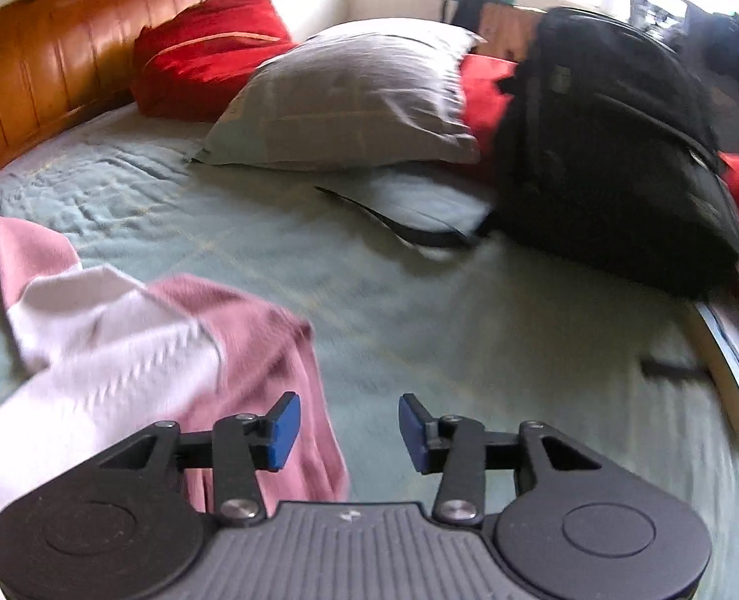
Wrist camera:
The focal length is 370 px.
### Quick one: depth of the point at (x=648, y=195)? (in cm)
27.5 centimetres

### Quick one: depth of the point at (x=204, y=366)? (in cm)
26.2 centimetres

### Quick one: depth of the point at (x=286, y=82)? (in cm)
51.8 centimetres

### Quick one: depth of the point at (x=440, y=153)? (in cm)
44.9 centimetres

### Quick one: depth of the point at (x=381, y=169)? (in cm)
53.6 centimetres

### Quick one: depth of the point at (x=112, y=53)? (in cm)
83.3 centimetres

